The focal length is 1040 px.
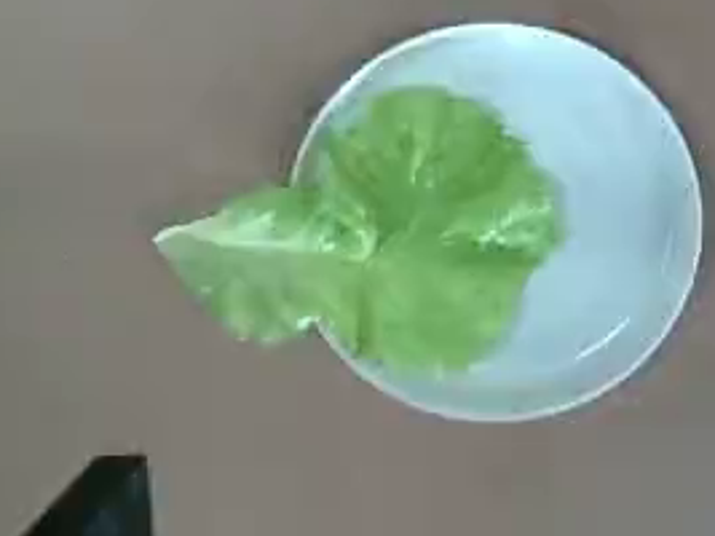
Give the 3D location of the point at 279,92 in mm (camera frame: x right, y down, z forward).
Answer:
(-34, -80, 474)

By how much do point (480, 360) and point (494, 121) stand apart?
0.11m

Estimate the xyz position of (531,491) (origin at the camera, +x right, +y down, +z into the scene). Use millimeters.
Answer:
(88, 111, 526)

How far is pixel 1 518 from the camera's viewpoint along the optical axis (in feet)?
1.87

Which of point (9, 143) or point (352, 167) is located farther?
point (9, 143)

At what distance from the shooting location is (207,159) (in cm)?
49.0

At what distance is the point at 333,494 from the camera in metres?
0.54

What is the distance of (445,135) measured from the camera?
1.503 feet

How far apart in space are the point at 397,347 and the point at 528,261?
72 millimetres

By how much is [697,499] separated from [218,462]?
0.24 meters

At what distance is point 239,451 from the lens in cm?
54.0

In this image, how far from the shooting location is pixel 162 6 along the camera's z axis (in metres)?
0.47

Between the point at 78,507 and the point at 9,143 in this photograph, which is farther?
the point at 9,143

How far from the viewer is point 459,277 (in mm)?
473

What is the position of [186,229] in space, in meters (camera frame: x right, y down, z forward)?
(-0.075, -0.019, 0.484)

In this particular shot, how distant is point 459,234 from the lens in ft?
1.53

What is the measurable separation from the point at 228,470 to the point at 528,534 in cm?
15.3

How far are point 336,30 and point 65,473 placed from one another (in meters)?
0.26

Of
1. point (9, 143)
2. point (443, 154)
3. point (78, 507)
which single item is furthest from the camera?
point (9, 143)

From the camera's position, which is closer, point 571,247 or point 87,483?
point 87,483

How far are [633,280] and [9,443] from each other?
0.32 metres

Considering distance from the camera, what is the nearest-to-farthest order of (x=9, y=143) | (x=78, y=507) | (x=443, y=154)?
(x=78, y=507), (x=443, y=154), (x=9, y=143)

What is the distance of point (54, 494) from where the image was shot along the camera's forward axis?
1.841 ft
